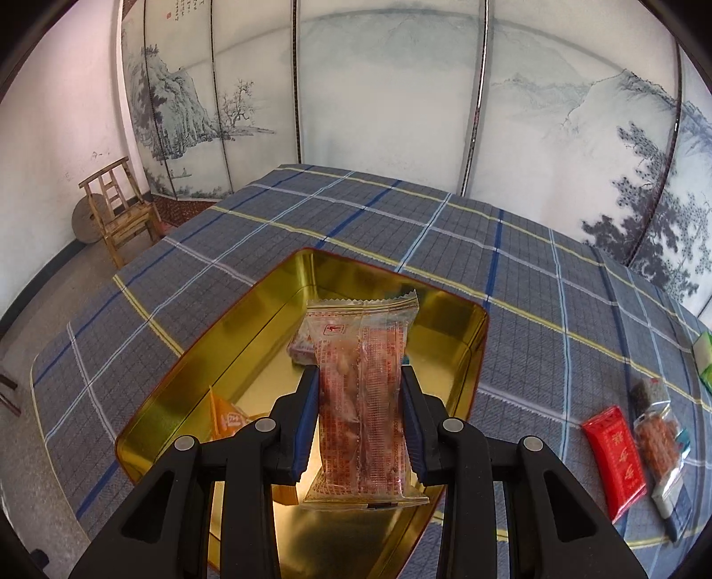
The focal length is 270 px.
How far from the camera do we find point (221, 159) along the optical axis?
3.254ft

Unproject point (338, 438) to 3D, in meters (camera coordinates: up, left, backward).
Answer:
(-0.056, 0.008, -0.103)

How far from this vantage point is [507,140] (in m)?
0.468

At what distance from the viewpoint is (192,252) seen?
332mm

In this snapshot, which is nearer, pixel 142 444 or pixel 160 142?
pixel 142 444

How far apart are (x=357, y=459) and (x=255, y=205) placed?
437 millimetres

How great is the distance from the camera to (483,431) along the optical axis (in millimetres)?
175

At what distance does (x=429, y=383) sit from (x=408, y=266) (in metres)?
0.149

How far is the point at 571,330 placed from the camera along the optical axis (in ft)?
0.796

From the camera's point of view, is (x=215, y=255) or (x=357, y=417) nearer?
(x=357, y=417)

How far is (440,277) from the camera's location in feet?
0.978

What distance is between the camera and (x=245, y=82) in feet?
2.180

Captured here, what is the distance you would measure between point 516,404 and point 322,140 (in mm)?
777

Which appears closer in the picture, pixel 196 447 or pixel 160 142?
pixel 196 447

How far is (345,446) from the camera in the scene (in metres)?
0.100

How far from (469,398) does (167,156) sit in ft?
5.500

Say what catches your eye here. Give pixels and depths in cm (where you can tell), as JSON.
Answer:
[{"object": "open tin", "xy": [445, 321], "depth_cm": 22.5}, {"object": "clear snack packet", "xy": [363, 401]}]

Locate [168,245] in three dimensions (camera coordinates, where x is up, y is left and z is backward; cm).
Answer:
(8.7, 29.4, -34.7)
